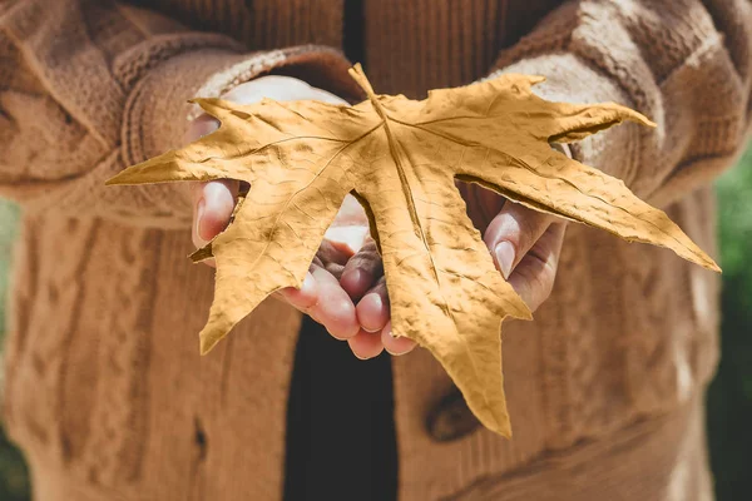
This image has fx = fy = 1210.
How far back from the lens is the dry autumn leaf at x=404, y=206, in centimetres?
53.7

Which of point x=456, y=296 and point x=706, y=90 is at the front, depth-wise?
point x=456, y=296

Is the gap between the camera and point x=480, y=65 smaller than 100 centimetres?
yes

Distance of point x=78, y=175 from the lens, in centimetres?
66.3

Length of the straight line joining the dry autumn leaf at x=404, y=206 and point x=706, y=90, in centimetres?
22.0

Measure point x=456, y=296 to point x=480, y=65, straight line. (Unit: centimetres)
24.7

